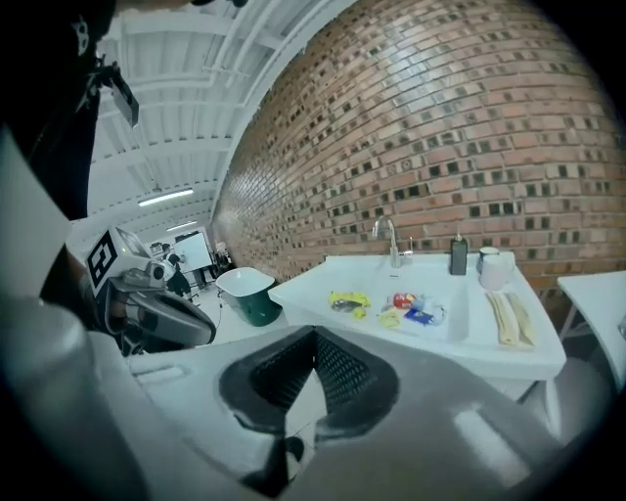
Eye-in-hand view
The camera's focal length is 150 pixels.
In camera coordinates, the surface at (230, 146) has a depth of 199.3 cm.
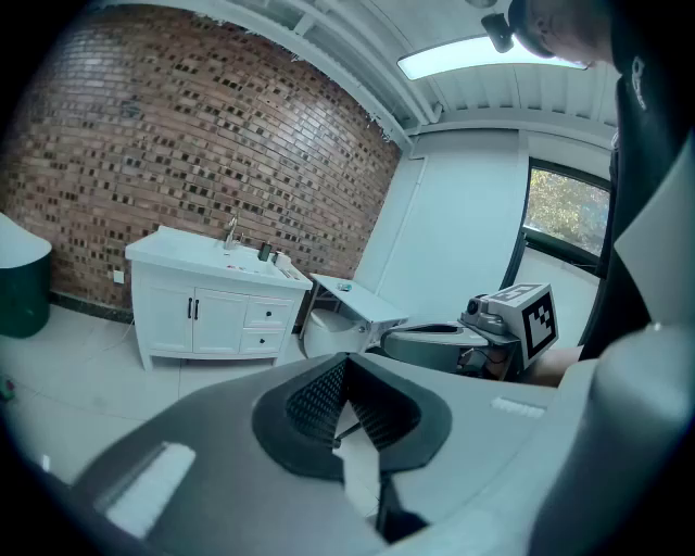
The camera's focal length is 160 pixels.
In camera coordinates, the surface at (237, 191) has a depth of 96.6 cm.
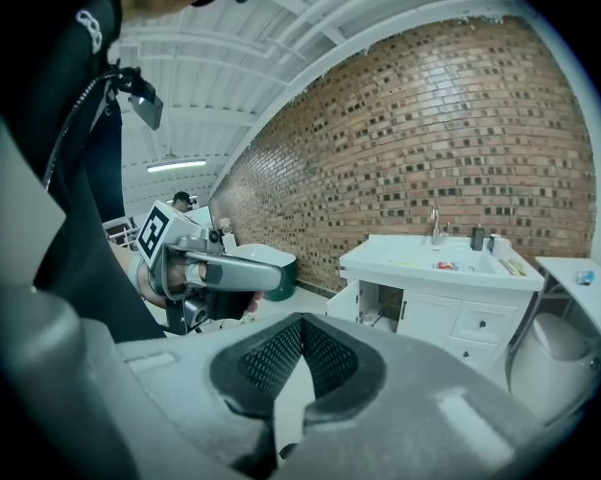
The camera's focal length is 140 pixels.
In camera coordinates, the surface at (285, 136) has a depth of 162.5 cm.
